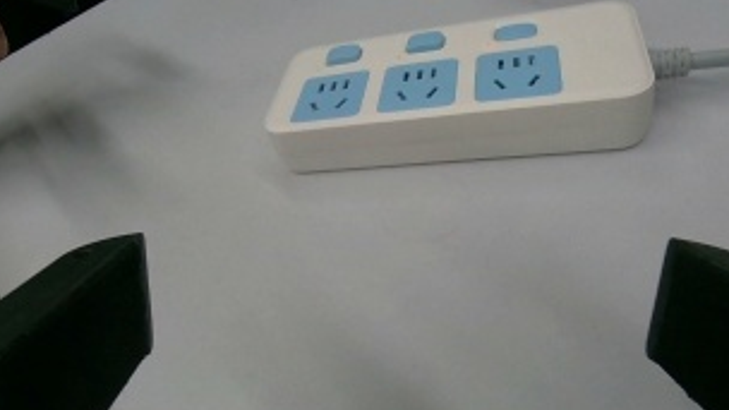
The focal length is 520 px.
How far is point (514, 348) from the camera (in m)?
0.173
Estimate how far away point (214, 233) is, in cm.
25.5
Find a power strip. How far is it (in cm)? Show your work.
Location: (516, 85)
Endpoints: (270, 112), (651, 70)
Size in the image = √((651 - 270)² + (112 - 70)²) = 383 px
Actual size ≈ 16.3 cm
Distance = focal length × actual size / size in the image = 520 × 16.3 / 383 = 22.1 cm
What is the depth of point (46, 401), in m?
0.066
